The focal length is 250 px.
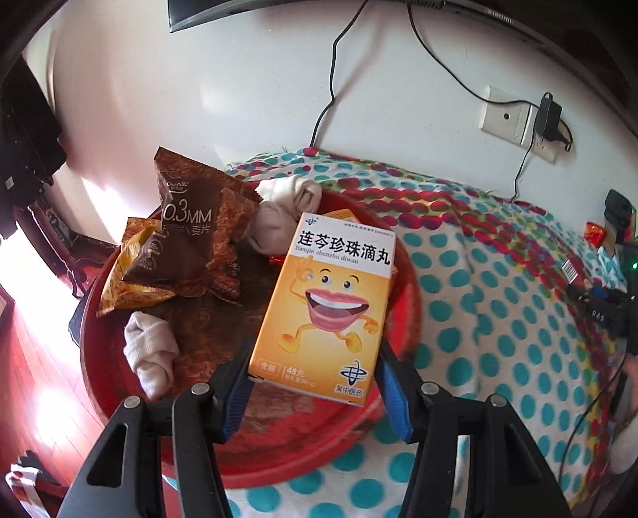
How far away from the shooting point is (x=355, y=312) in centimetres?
10.4

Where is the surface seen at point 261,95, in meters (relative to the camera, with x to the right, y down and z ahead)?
(-0.099, -0.338, 0.361)

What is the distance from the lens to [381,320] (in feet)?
0.337

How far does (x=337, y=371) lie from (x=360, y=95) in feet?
1.359

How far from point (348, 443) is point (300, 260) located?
4.06 inches

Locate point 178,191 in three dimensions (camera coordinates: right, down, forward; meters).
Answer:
(-0.102, -0.062, 0.155)

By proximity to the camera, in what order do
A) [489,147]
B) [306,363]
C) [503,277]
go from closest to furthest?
1. [306,363]
2. [503,277]
3. [489,147]

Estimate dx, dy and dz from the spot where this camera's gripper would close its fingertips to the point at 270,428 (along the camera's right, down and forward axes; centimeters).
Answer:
(-3.1, 7.5, 1.9)

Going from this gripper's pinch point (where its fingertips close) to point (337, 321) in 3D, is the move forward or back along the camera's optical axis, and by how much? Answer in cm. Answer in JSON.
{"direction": "back", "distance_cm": 2.8}

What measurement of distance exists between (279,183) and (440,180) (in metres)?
0.295

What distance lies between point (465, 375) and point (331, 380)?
13.5 cm

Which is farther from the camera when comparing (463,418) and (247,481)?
(247,481)

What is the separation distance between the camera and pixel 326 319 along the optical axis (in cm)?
10.3

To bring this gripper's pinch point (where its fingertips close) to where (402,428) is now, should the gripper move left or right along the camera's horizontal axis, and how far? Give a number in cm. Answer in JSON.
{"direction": "right", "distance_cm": 3.0}

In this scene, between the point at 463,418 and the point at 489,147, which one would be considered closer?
the point at 463,418

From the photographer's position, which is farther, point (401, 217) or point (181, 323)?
point (401, 217)

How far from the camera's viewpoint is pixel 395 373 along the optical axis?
0.286ft

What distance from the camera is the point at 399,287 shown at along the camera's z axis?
19.7 cm

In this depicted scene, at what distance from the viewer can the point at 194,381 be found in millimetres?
171

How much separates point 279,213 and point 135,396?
8.10 inches

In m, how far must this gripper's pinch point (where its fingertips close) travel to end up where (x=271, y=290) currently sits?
0.109

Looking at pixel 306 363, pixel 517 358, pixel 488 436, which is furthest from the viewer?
pixel 517 358

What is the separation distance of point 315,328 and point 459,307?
6.61 inches

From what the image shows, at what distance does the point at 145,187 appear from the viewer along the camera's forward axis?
63.9cm

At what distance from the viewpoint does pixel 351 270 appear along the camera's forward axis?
11.2cm

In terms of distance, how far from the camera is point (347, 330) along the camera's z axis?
0.330 feet

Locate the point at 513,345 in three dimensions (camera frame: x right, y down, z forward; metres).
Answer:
(0.200, 0.070, 0.179)
